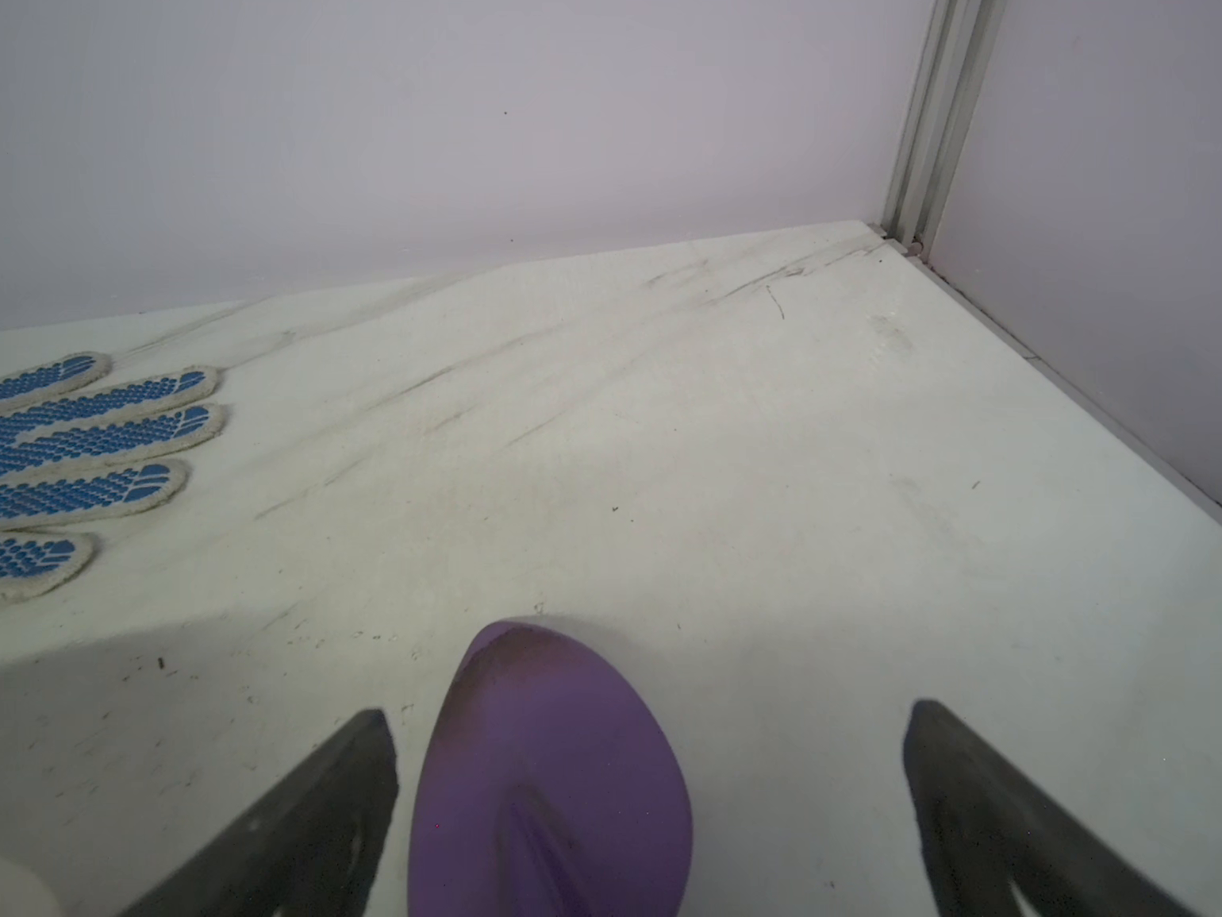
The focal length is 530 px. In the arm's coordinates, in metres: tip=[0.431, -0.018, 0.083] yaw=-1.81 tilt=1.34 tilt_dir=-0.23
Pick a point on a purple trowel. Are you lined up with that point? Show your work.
Purple trowel: at (553, 822)
Where the gripper would land if lowered vertically: (649, 809)
Error right in the image ≈ -0.021 m
Error up in the image ≈ -0.001 m
Image right, in the arm's axes = (cos(yaw), sin(yaw)) = (cos(-1.81), sin(-1.81)) = (-0.237, -0.972)
Image up, in the arm's axes = (-sin(yaw), cos(yaw)) = (0.972, -0.237)
Move = error right · image right + error up · image up = -0.021 · (-0.237, -0.972) + (-0.001) · (0.972, -0.237) = (0.004, 0.021) m
Target = tip + move = (0.431, -0.018) + (0.004, 0.021) = (0.435, 0.003) m
Length of the move = √(0.004² + 0.021²) = 0.021 m
Lined up (within 0.02 m)? 0.021 ≥ 0.02, so no
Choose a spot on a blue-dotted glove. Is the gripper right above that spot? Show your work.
Blue-dotted glove: at (9, 455)
Where the gripper would land if lowered vertically: (649, 809)
Error right in the image ≈ -0.292 m
Error up in the image ≈ 0.137 m
Image right, in the arm's axes = (cos(yaw), sin(yaw)) = (cos(-1.81), sin(-1.81)) = (-0.237, -0.972)
Image up, in the arm's axes = (-sin(yaw), cos(yaw)) = (0.972, -0.237)
Move = error right · image right + error up · image up = -0.292 · (-0.237, -0.972) + 0.137 · (0.972, -0.237) = (0.202, 0.251) m
Target = tip + move = (0.431, -0.018) + (0.202, 0.251) = (0.633, 0.233) m
Length of the move = √(0.202² + 0.251²) = 0.322 m
Lined up (within 0.02 m)? 0.322 ≥ 0.02, so no
